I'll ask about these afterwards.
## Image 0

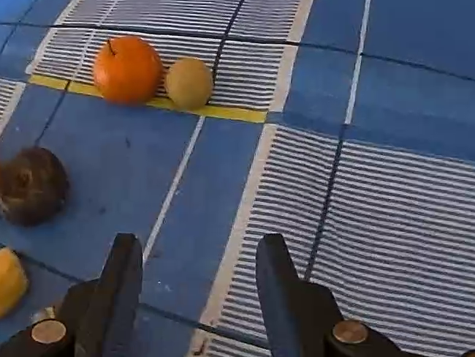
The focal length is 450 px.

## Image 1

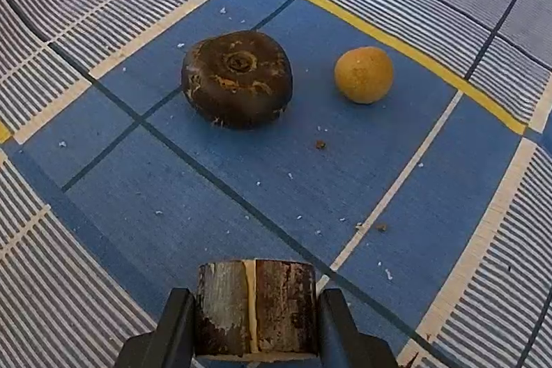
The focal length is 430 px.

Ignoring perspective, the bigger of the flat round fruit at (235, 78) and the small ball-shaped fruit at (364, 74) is the flat round fruit.
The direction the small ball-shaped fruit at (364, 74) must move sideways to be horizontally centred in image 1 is left.
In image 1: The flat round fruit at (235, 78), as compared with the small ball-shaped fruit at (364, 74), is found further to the left in the image.
